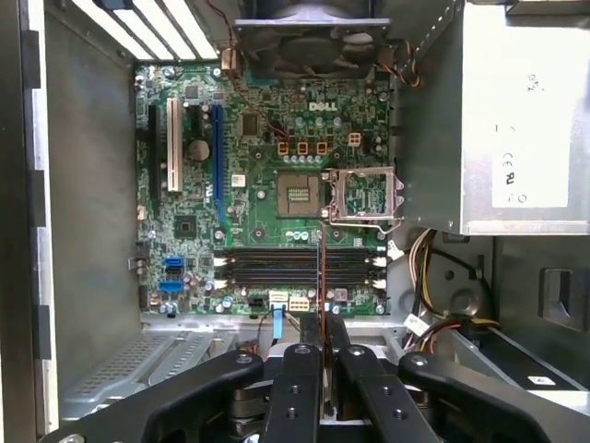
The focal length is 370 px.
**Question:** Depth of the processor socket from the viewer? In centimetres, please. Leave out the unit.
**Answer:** 34.9

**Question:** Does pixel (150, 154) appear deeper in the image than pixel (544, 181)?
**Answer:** Yes.

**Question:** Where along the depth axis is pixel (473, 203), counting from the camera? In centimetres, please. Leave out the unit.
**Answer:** 20.7

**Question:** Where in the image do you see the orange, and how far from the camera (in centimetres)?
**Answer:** Orange not found.

